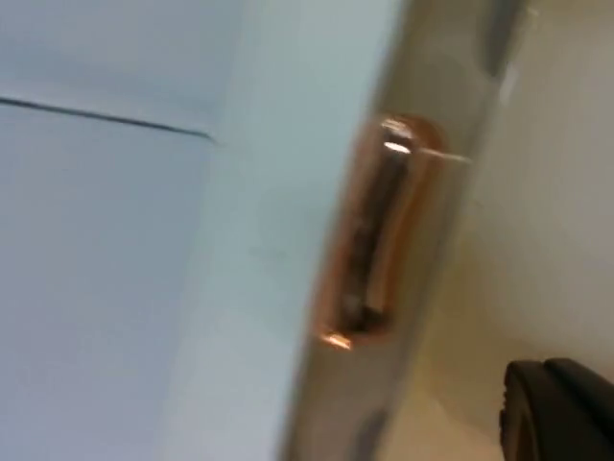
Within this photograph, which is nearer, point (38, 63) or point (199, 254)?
point (38, 63)

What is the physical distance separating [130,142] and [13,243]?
96 mm

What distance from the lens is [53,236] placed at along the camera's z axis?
37.4 centimetres

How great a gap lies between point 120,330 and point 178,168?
0.126 metres

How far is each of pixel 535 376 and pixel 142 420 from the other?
422mm

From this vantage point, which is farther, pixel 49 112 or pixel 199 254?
pixel 199 254

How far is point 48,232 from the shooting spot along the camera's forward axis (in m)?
0.370

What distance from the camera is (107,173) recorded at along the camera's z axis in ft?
1.266

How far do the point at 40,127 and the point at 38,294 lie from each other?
106 mm

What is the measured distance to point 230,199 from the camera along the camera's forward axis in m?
0.452

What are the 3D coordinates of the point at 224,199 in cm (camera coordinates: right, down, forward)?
(-6.7, -3.2, 45.3)

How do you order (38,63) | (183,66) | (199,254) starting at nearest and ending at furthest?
(38,63)
(183,66)
(199,254)

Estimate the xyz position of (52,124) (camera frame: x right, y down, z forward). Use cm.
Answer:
(-15.3, -6.9, 35.2)

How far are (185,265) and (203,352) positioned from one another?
0.230 feet

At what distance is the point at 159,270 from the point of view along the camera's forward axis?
1.441 ft

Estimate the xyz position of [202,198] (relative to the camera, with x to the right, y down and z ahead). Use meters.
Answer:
(-0.082, -0.032, 0.446)

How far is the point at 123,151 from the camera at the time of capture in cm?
38.9

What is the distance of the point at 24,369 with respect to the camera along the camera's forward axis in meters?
0.388

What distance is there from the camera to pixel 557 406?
0.096 meters

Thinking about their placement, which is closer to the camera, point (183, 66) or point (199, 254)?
point (183, 66)

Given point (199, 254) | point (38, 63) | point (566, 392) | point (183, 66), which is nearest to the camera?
point (566, 392)

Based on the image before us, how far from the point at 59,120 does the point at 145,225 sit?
0.094 meters

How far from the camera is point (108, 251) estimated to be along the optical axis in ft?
1.326
